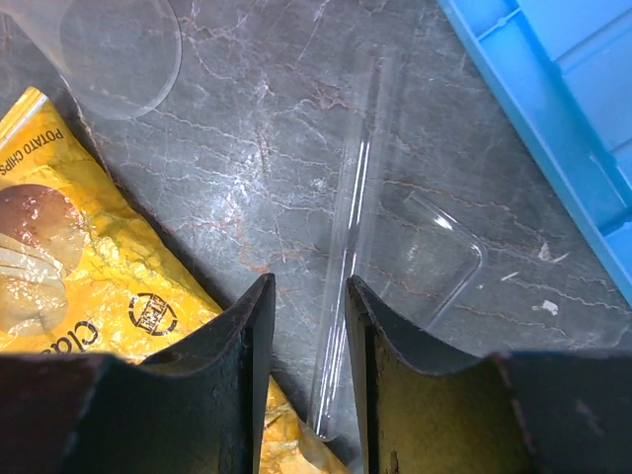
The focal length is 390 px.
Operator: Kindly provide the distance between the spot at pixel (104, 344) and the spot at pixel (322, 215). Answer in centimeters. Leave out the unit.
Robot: 12.4
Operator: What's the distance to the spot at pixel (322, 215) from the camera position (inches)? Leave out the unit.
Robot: 7.0
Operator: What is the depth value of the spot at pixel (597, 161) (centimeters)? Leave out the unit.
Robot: 15.4
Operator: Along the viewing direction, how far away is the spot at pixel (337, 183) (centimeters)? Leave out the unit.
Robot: 17.5
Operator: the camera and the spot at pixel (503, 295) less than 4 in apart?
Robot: No.
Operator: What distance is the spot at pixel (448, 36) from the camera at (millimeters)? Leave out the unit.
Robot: 156
